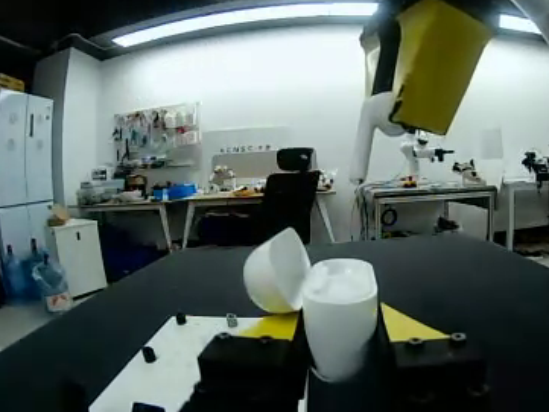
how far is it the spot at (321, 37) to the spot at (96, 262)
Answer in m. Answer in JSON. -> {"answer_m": 3.09}
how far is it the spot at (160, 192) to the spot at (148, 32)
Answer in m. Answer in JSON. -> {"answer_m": 1.66}
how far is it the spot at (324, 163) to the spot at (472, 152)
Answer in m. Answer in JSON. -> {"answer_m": 1.52}
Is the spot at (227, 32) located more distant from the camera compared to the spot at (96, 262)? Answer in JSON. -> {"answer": true}
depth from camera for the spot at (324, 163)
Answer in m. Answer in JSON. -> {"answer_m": 3.03}
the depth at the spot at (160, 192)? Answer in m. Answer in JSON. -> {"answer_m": 2.96}
